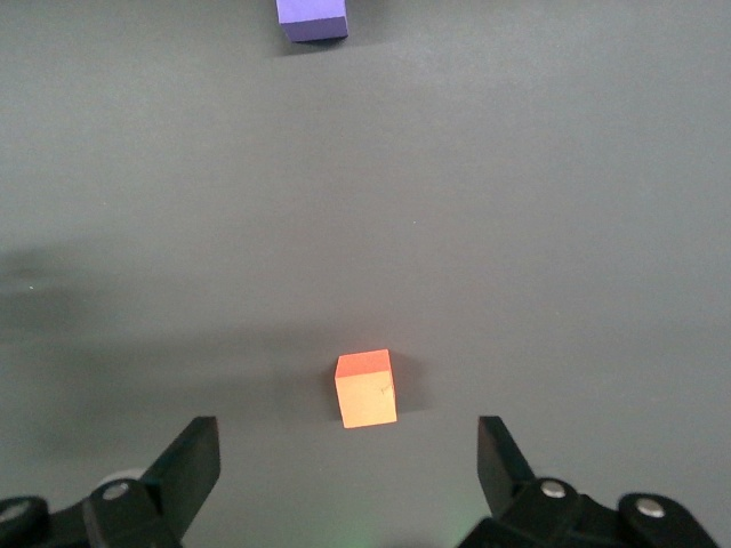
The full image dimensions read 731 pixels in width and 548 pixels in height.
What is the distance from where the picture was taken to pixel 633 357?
1.766ft

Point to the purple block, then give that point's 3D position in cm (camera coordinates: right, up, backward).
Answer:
[311, 17], at (-5.3, 24.0, -40.7)

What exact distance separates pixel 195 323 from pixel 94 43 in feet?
1.064

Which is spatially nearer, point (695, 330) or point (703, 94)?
point (703, 94)

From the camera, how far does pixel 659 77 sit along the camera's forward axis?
0.466 m

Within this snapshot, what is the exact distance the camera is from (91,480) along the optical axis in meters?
0.589

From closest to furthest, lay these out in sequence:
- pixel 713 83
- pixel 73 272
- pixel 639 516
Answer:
1. pixel 639 516
2. pixel 713 83
3. pixel 73 272

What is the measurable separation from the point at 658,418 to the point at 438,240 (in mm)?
367

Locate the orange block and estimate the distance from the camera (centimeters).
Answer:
[366,388], 49.2 centimeters

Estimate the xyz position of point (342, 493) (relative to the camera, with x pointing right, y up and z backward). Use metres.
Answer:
(-0.035, -0.292, -0.589)

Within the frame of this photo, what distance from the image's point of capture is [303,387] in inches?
21.81

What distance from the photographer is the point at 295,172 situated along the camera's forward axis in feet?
1.622

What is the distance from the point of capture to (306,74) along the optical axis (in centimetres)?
47.1

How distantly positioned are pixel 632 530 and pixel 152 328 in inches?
21.65

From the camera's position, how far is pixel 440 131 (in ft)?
1.583

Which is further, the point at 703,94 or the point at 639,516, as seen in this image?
the point at 703,94

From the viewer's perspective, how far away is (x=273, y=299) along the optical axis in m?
0.528

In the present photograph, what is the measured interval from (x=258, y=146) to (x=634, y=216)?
43.1 cm

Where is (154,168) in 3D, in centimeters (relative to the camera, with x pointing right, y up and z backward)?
(-24.1, 12.1, -49.5)
